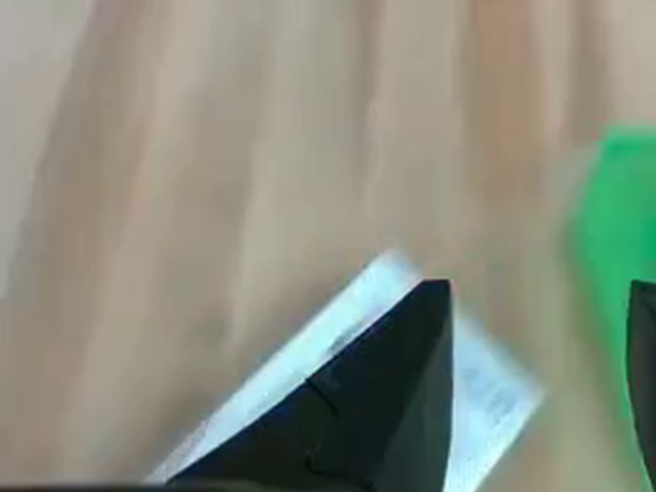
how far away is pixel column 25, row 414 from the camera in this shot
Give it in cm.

About 28.1 cm.

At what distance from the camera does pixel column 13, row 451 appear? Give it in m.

About 0.276 m.

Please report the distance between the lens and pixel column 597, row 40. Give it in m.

About 0.426 m.

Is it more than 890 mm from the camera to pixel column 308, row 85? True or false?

False.

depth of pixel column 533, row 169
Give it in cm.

About 37.4 cm.

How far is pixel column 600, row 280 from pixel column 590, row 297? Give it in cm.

About 1.3 cm.

